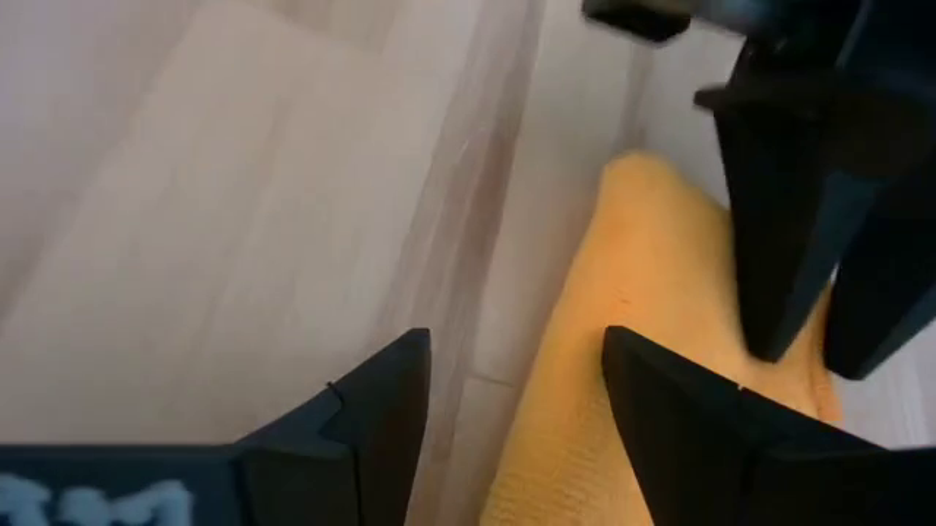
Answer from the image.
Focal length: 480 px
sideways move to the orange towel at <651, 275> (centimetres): right: 4.1
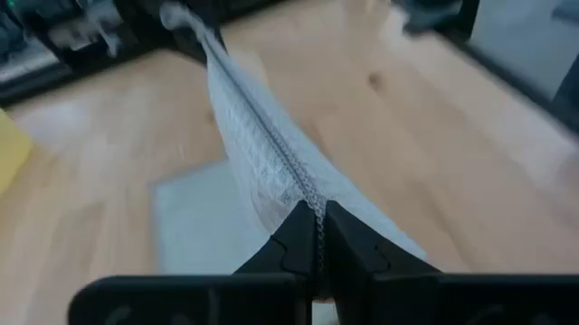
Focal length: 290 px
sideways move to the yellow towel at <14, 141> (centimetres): left: 34.6
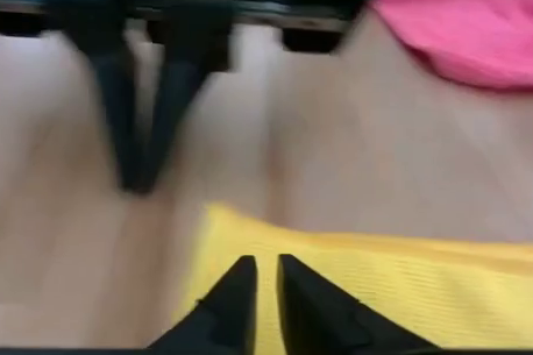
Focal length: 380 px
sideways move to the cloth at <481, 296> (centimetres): right: 8.8
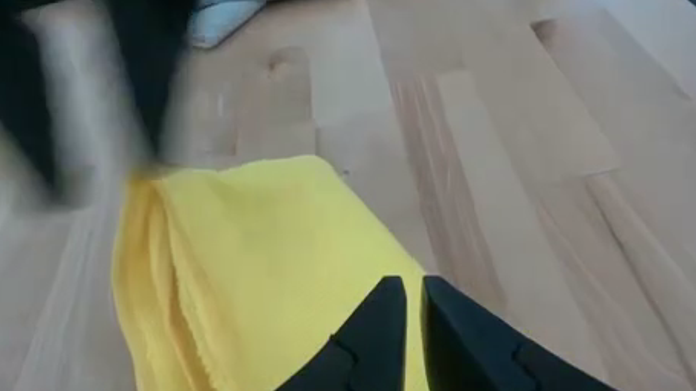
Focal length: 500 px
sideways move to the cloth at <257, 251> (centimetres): left: 5.5
